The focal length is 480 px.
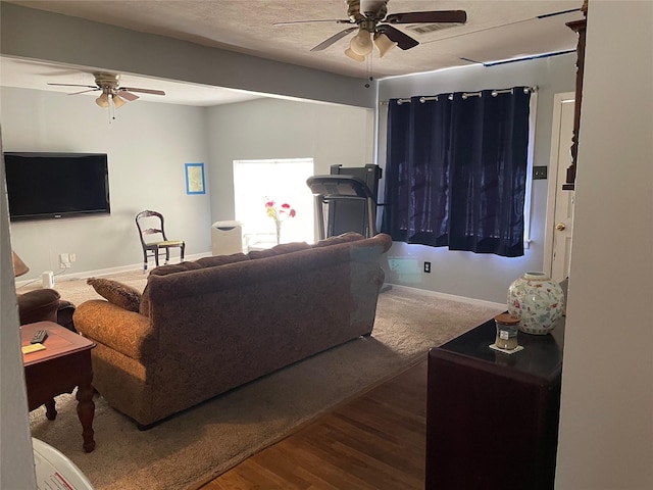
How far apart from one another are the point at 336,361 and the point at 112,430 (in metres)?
1.57

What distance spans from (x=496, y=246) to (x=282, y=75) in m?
2.72

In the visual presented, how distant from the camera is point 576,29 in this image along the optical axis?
1748 millimetres

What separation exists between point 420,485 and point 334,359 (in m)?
1.52

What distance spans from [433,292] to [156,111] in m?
4.80

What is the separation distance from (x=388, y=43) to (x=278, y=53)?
65.2 inches

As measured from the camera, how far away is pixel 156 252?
686cm

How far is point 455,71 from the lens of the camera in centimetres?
511

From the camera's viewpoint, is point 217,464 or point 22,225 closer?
point 217,464

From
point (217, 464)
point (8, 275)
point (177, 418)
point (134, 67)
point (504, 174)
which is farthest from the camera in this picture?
point (504, 174)

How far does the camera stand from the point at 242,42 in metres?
3.93

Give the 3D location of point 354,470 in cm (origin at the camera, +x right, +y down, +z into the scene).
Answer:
(14, 109, 234)

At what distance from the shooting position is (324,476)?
7.53 ft

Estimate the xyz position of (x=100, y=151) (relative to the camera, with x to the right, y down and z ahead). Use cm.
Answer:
(-308, -127, 659)

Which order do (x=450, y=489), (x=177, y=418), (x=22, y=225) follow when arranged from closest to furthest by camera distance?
(x=450, y=489) → (x=177, y=418) → (x=22, y=225)

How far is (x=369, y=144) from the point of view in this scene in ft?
19.2

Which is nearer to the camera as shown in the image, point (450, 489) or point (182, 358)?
point (450, 489)

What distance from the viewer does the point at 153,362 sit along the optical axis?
2.59 m

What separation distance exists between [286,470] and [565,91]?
13.2 feet

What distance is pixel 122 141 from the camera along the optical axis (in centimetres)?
684

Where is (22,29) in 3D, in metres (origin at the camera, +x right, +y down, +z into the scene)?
(-1.94, -1.38, 3.10)

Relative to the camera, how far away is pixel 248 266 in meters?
2.94

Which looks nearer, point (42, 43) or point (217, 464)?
point (217, 464)
